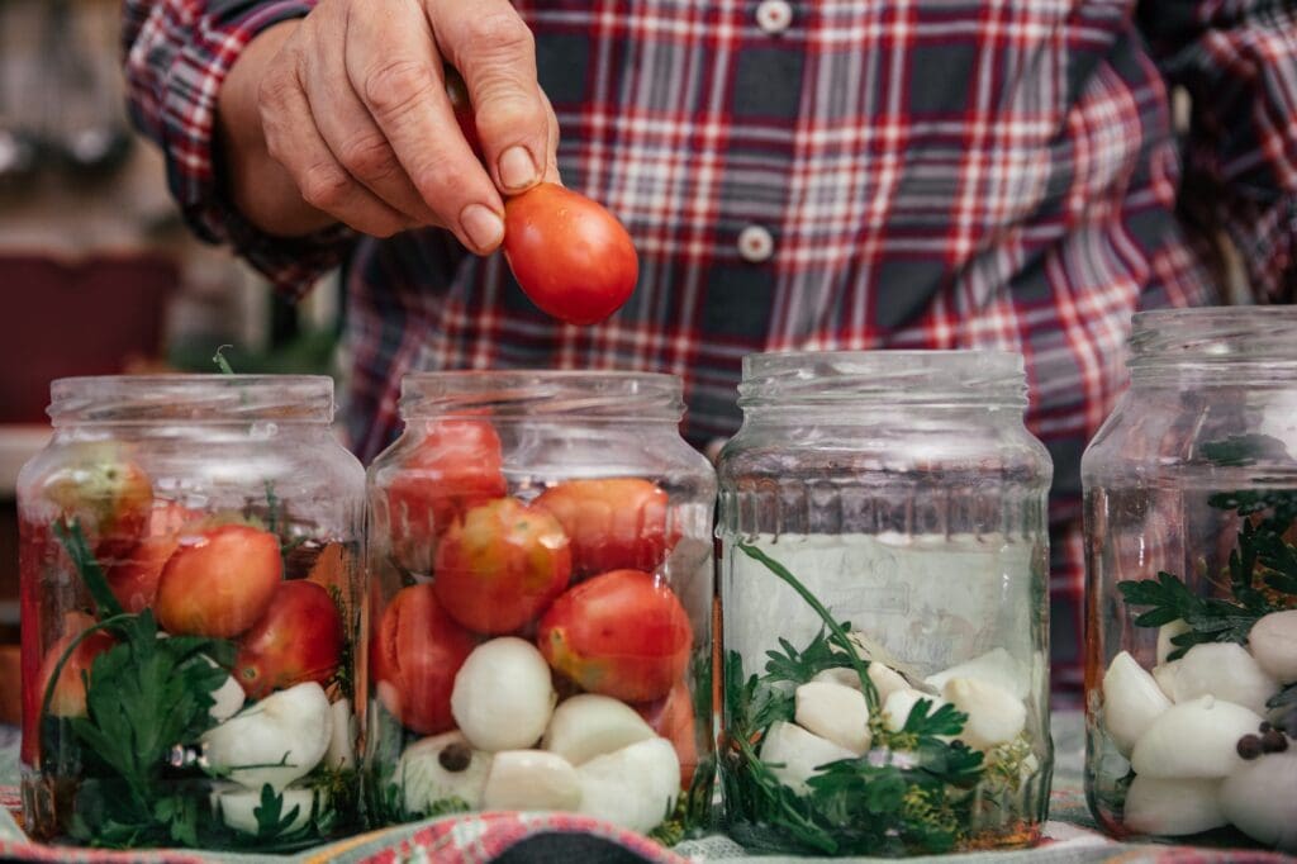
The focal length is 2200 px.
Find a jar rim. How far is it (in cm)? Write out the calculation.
Position in the image: (542, 393)
Endpoints: (402, 393), (683, 395)
Size in the image = sqrt((683 - 402)**2 + (395 - 393)**2) = 281 px
Actual size ~ 8.1 cm
Distance from the camera = focal length * actual size / size in the image = 2200 * 8.1 / 281 = 63.4 cm
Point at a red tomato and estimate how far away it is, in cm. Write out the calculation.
Position in the image: (618, 636)
Endpoints: (541, 625), (689, 646)
Size in the image = sqrt((689 - 541)**2 + (646 - 625)**2) = 149 px
Actual size ~ 4.1 cm
Distance from the camera = focal length * actual size / size in the image = 2200 * 4.1 / 149 = 60.5 cm
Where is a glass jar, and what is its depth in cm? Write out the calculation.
Position in the image: (884, 604)
Endpoints: (884, 352), (884, 854)
Size in the image = 854 - 352 = 502 px
Actual size ~ 14.5 cm
Distance from the camera = focal length * actual size / size in the image = 2200 * 14.5 / 502 = 63.5 cm
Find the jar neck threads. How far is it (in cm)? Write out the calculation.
Position in the image: (883, 381)
Endpoints: (741, 384), (1024, 379)
Size in the image = sqrt((1024 - 741)**2 + (384 - 379)**2) = 283 px
Actual size ~ 8.3 cm
Distance from the camera = focal length * actual size / size in the image = 2200 * 8.3 / 283 = 64.5 cm
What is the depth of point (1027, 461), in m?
0.65
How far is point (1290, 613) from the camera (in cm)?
61.5
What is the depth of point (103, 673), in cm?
60.8
